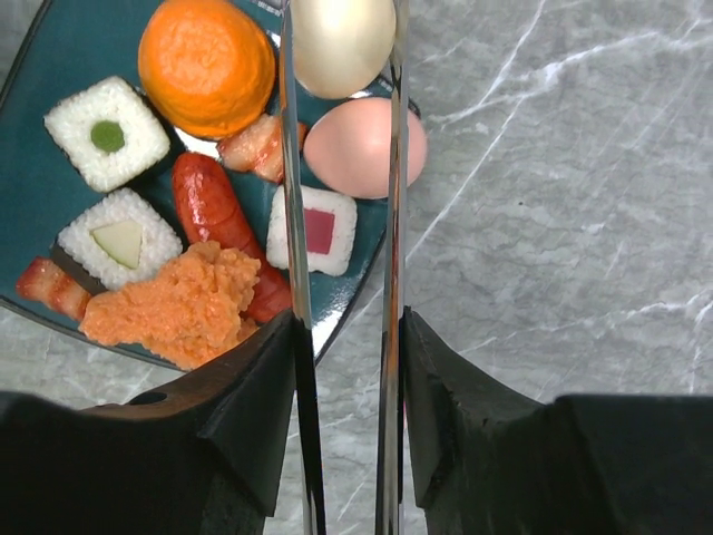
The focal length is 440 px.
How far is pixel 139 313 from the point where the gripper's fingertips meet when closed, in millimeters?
91

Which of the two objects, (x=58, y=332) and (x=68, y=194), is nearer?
(x=68, y=194)

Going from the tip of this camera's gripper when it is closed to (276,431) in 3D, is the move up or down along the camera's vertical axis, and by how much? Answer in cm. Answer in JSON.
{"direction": "down", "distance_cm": 2.3}

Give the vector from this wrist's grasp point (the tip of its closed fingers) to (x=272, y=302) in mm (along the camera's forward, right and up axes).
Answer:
(69, -41, 0)

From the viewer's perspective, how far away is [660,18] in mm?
275

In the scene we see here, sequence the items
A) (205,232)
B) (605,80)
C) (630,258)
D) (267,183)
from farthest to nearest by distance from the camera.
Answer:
1. (630,258)
2. (605,80)
3. (267,183)
4. (205,232)

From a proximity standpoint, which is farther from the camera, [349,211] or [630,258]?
[630,258]

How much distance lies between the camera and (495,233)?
0.277 m

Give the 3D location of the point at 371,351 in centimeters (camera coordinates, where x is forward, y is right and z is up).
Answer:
(27.3, 0.4, -5.4)

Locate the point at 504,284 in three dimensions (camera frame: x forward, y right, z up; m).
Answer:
(0.285, 0.090, -0.013)

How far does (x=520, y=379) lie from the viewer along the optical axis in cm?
30.1

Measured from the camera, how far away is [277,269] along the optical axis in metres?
0.224

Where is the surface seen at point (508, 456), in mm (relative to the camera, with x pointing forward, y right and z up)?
(44, 14, -19)

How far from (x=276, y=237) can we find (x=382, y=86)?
0.093m

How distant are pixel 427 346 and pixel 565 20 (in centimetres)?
25.1

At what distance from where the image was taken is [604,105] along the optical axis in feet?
0.910

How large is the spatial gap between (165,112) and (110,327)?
10.0cm

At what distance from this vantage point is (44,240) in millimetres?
204

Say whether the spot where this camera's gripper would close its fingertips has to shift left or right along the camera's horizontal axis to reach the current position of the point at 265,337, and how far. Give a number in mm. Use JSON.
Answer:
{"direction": "left", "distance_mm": 21}

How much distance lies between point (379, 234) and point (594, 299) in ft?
0.552

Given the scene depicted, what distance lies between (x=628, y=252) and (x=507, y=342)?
10.7cm

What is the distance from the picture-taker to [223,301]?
0.566ft

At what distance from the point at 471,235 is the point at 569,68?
119 millimetres

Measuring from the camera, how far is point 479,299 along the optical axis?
282mm

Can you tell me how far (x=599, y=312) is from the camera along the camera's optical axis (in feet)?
1.002

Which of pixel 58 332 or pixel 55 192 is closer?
pixel 55 192

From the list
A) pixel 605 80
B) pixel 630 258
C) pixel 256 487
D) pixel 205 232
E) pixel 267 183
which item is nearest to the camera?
pixel 256 487
